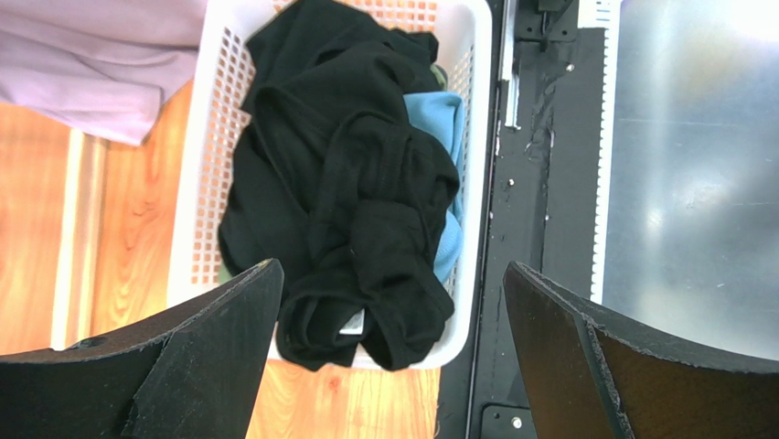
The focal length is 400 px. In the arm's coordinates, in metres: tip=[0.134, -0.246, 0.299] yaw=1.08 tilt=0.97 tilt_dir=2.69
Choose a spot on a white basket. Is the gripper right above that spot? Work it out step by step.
White basket: pixel (458, 20)
Where the gripper would land: (404, 267)
Error right in the picture: about 0.046 m
Error up in the picture: about 0.232 m
Picture right, in the arm's axes = (cos(yaw), sin(yaw)) = (cos(1.08), sin(1.08)) = (0.471, 0.882)
Picture up, in the arm's axes = (-sin(yaw), cos(yaw)) = (-0.882, 0.471)
Move = error right * picture right + error up * picture up = 0.046 * (0.471, 0.882) + 0.232 * (-0.882, 0.471) = (-0.183, 0.150) m
Target = tip + move = (0.134, -0.246) + (-0.183, 0.150) = (-0.049, -0.096) m
Length of the move = sqrt((-0.183)^2 + 0.150^2) = 0.237 m
Lined up (within 0.02 m)? 0.237 >= 0.02, so no
